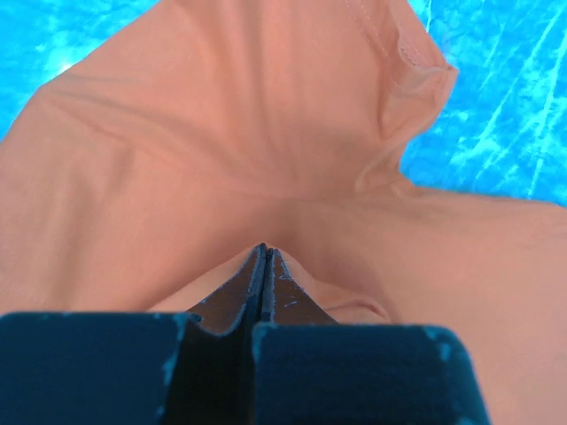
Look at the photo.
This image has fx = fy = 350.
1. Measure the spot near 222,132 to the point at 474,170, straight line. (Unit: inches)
~6.5 inches
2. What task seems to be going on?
Handling or folding a cloth
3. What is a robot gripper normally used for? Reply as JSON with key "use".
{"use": "grasping and holding objects"}
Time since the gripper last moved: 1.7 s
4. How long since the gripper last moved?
1.7 s
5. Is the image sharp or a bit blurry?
A bit blurry
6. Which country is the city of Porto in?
Portugal
